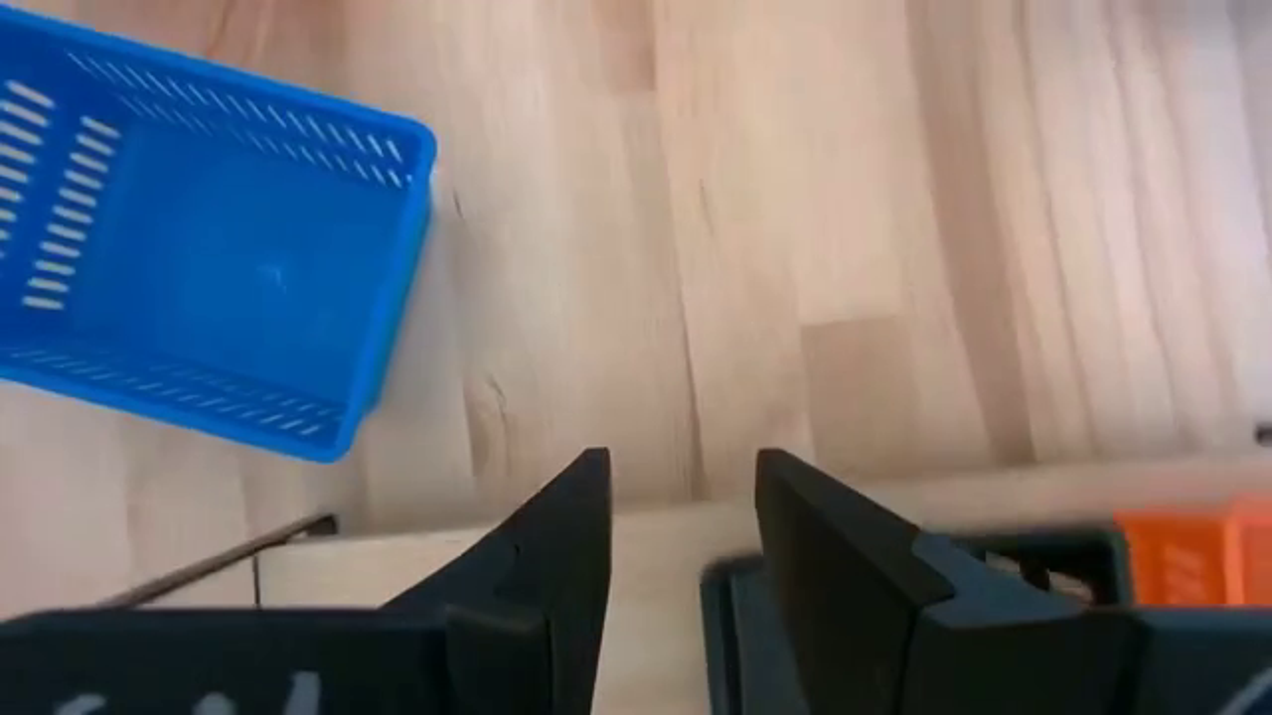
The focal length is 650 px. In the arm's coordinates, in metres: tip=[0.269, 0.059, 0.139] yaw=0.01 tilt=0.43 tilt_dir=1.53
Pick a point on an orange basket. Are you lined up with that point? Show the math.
Orange basket: pixel (1217, 535)
Going straight down, the gripper lands at: (652, 435)
Error right in the image ≈ 0.162 m
Error up in the image ≈ -0.027 m
Image right, in the arm's axes = (cos(yaw), sin(yaw)) = (cos(0.01), sin(0.01)) = (1.000, 0.010)
Image up, in the arm's axes = (-sin(yaw), cos(yaw)) = (-0.010, 1.000)
Move = error right * image right + error up * image up = 0.162 * (1.000, 0.010) + (-0.027) * (-0.010, 1.000) = (0.162, -0.025) m
Target = tip + move = (0.269, 0.059) + (0.162, -0.025) = (0.431, 0.034) m
Distance to move = sqrt(0.162^2 + (-0.025)^2) = 0.164 m
Lined up (within 0.02 m)? 0.164 >= 0.02, so no
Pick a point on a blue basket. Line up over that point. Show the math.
Blue basket: pixel (213, 195)
Going straight down, the gripper lands at: (652, 435)
Error right in the image ≈ -0.178 m
Error up in the image ≈ 0.097 m
Image right, in the arm's axes = (cos(yaw), sin(yaw)) = (cos(0.01), sin(0.01)) = (1.000, 0.010)
Image up, in the arm's axes = (-sin(yaw), cos(yaw)) = (-0.010, 1.000)
Move = error right * image right + error up * image up = -0.178 * (1.000, 0.010) + 0.097 * (-0.010, 1.000) = (-0.179, 0.095) m
Target = tip + move = (0.269, 0.059) + (-0.179, 0.095) = (0.090, 0.154) m
Distance to move = sqrt((-0.179)^2 + 0.095^2) = 0.203 m
Lined up already (within 0.02 m)? 0.203 >= 0.02, so no
